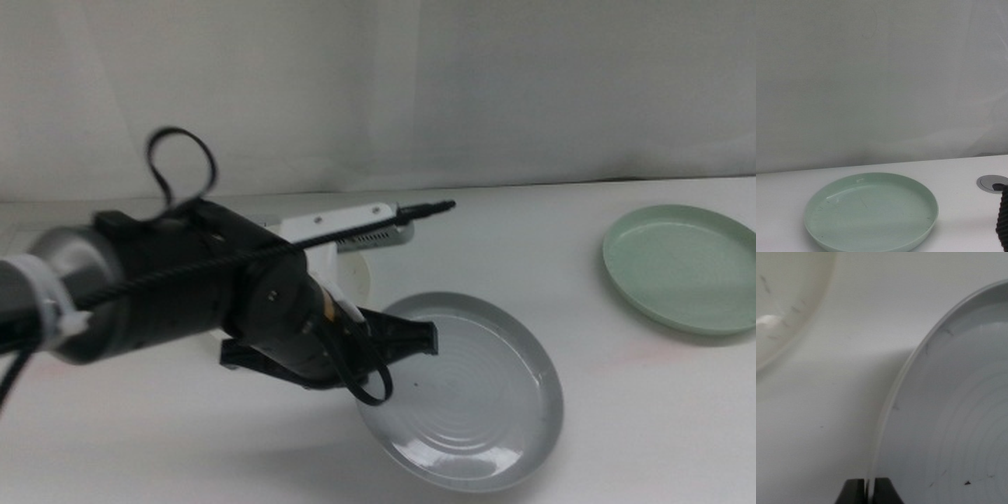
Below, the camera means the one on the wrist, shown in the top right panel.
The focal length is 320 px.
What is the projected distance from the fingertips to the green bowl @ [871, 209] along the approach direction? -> 29.0 cm
